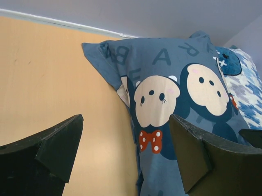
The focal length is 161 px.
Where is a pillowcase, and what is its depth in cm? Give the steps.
Location: (184, 61)
Endpoints: (131, 120), (226, 83)
Span in the image = √((226 - 131)² + (120 - 83)²) = 102 px
Physical span ≈ 28.3 cm
Depth = focal length × physical span / span in the image = 161 × 28.3 / 102 = 44.7 cm
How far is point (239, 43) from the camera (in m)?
0.774
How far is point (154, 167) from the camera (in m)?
0.343
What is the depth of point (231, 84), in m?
0.551
